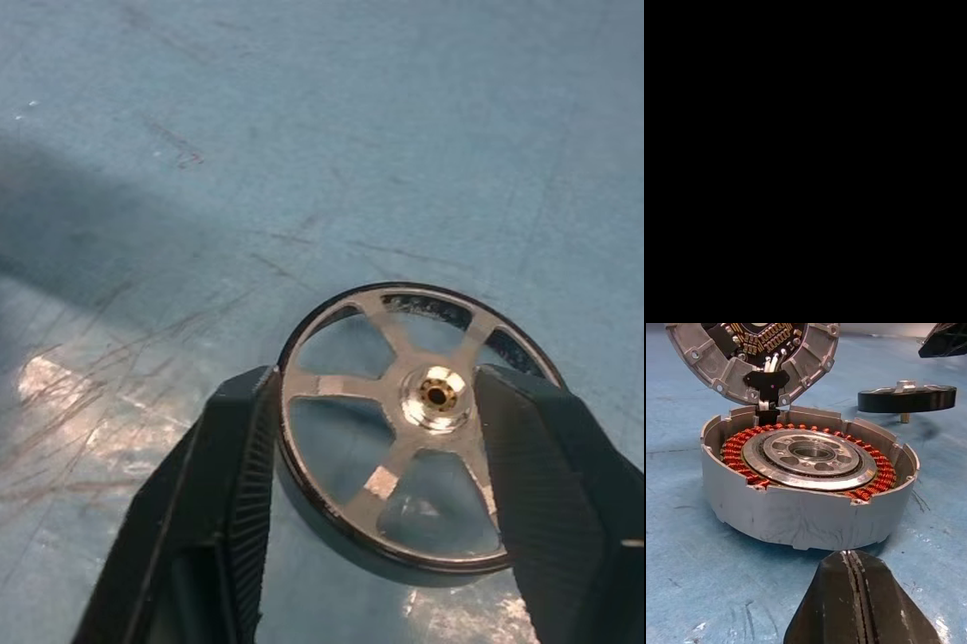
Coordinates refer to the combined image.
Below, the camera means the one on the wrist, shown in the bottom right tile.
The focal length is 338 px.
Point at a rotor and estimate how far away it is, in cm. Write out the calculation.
Position in the image: (906, 397)
Endpoints: (858, 401), (955, 401)
Apparent size = 955 - 858 = 97 px
True size ≈ 7.9 cm
Distance from the camera = focal length * true size / apparent size = 338 * 7.9 / 97 = 27.5 cm
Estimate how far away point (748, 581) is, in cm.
12.3
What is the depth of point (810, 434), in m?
0.169
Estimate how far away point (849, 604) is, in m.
0.070
